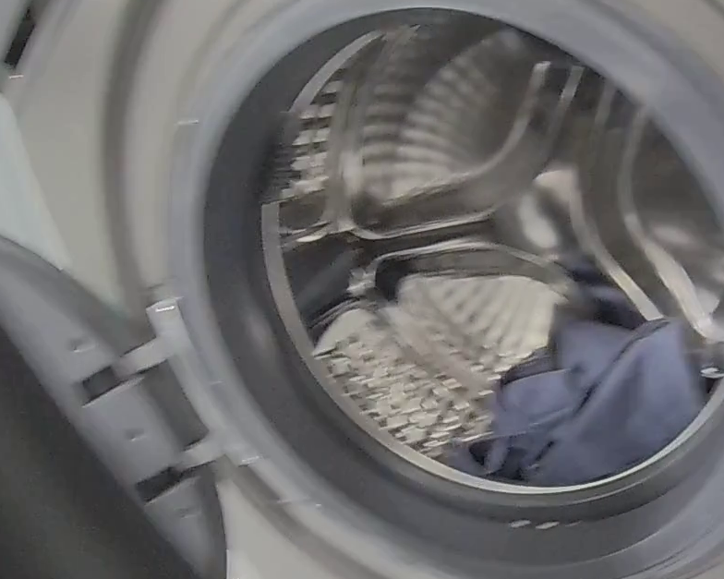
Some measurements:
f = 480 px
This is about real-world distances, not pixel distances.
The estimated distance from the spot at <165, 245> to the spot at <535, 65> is 35 centimetres.
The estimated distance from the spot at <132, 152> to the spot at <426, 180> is 31 centimetres.
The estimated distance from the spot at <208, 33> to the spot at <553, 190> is 32 centimetres.
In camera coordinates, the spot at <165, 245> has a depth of 30 centimetres.
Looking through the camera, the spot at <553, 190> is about 42 centimetres away.
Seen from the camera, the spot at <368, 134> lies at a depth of 53 centimetres.
